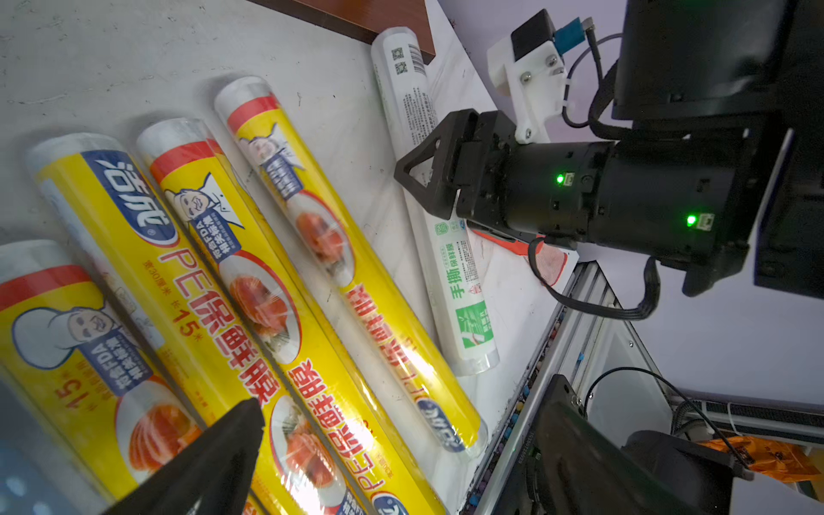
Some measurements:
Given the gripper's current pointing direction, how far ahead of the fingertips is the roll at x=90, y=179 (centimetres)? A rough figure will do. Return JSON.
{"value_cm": 8}

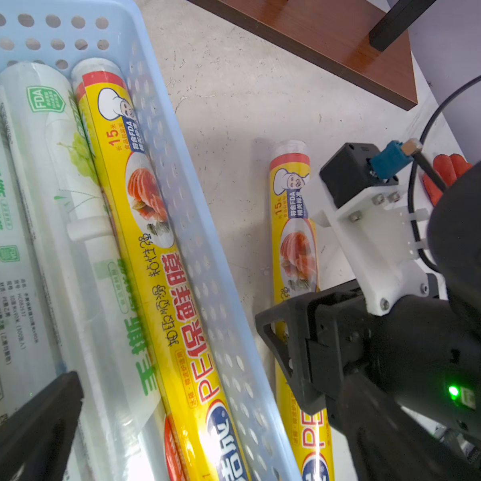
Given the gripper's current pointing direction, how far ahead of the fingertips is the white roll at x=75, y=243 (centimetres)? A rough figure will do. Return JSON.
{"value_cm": 8}

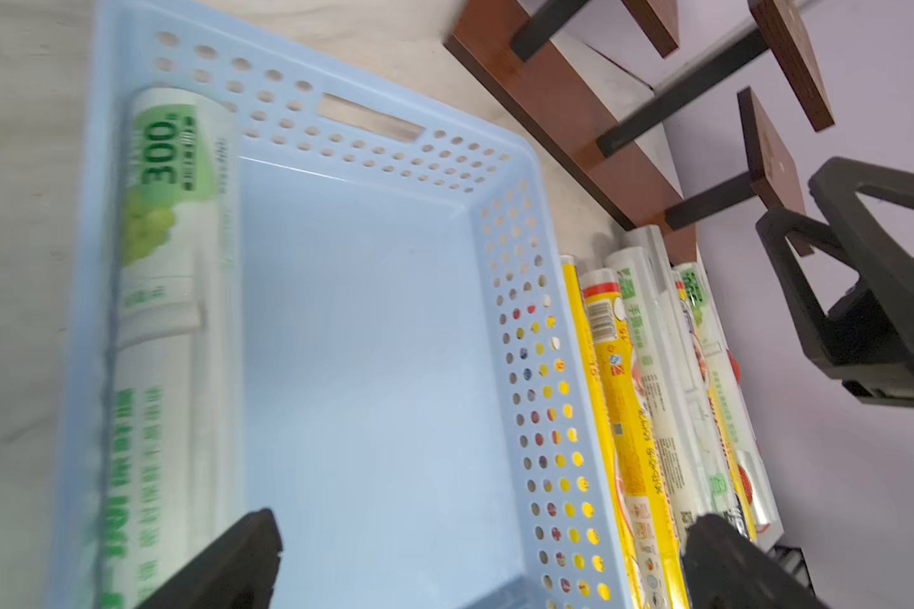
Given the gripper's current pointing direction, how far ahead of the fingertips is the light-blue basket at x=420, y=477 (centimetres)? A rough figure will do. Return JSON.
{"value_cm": 14}

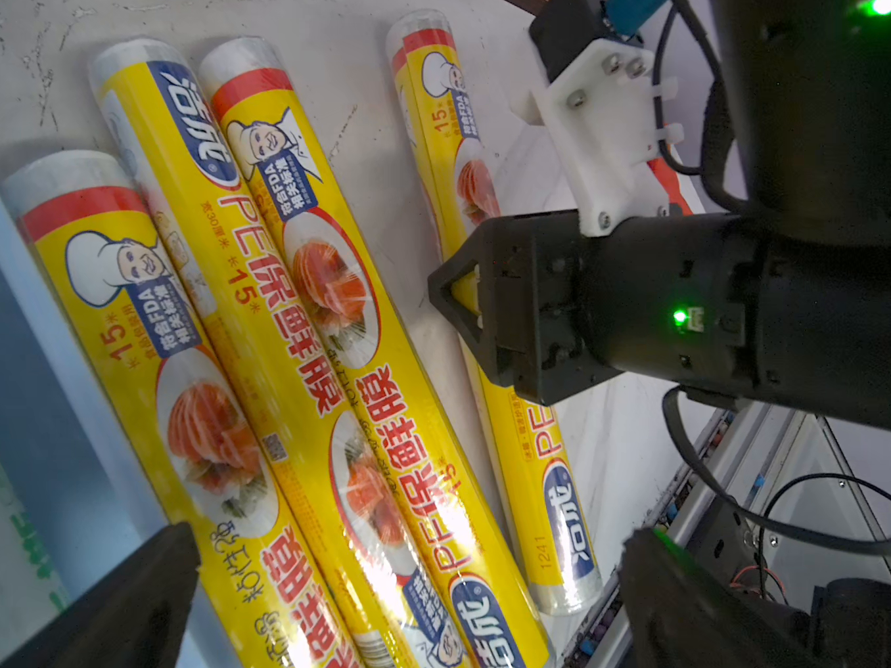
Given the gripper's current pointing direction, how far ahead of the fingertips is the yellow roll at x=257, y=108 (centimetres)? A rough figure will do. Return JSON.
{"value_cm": 15}

